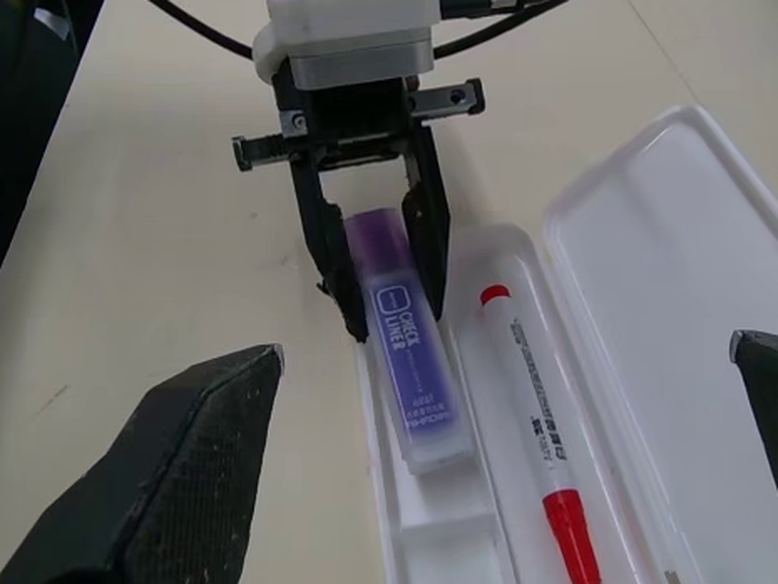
The purple highlighter at 434,434 is approximately 25 mm in width.
In camera coordinates, the red marker at 539,429 has a depth of 246 mm.
The lid at 676,253 is at a depth of 255 mm.
The distance between the lens and the purple highlighter at 434,434 is 235 mm.
